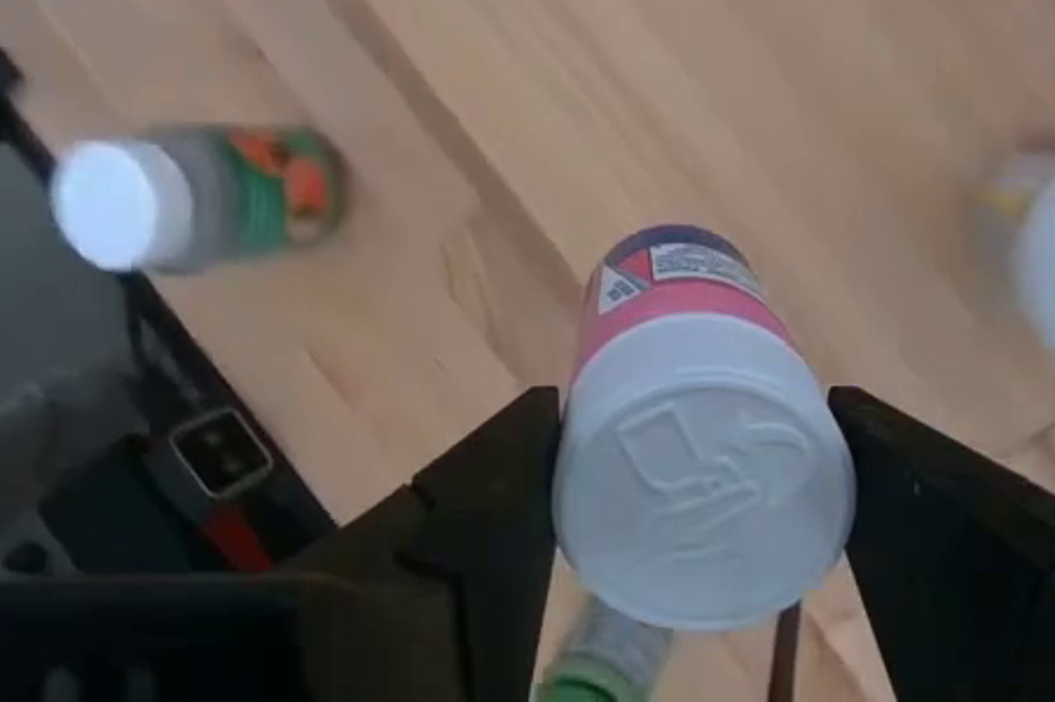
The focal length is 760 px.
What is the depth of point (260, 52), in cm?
39.2
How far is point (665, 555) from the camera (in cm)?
9.4
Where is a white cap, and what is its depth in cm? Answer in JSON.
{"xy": [118, 188], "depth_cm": 28.7}
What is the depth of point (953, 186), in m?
0.276
